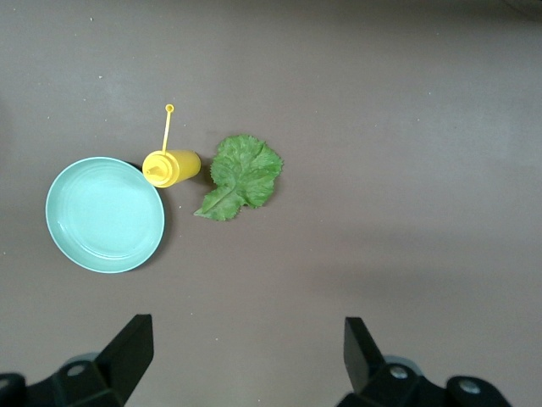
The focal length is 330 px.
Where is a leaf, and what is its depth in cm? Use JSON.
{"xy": [246, 167], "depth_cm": 54.4}
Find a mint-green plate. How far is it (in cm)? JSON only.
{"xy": [104, 211], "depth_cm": 56.0}
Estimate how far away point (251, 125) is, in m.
0.55
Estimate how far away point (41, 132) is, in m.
0.55
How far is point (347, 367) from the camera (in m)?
0.14
